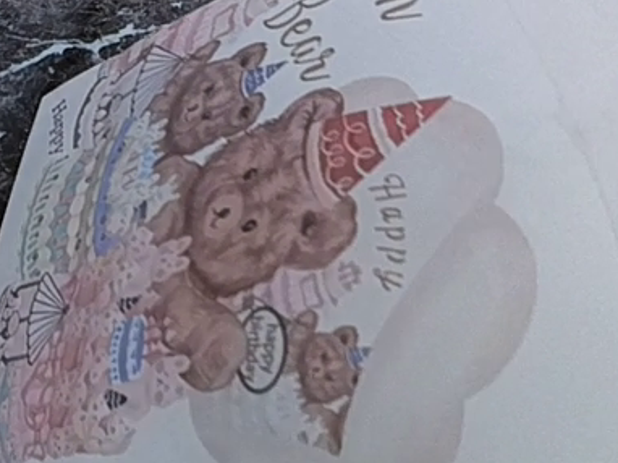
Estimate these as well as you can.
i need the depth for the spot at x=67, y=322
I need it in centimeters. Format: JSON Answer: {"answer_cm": 18.0}
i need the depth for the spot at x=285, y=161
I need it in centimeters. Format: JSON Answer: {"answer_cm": 15.3}
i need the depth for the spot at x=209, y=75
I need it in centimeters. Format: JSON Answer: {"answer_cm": 19.0}
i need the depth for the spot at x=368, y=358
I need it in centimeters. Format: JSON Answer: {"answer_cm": 11.8}
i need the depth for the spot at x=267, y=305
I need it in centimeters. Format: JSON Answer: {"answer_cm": 13.7}
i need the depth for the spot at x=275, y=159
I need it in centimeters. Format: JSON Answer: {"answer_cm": 15.5}
